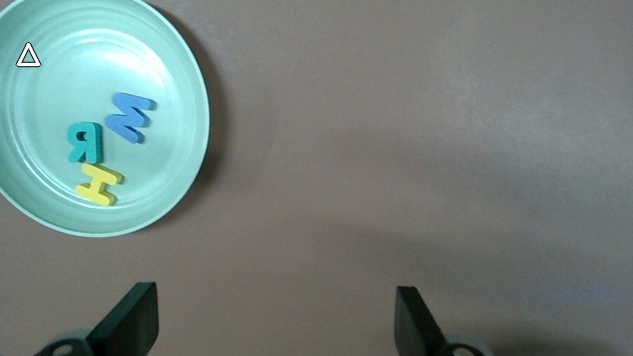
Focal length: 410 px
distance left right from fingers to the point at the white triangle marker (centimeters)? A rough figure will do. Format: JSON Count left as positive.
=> {"left_cm": 21}
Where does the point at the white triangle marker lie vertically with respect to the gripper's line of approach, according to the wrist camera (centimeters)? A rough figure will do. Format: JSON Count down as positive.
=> {"down_cm": -13}
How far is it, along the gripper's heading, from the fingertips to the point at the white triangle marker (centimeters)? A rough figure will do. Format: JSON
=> {"answer_cm": 18}
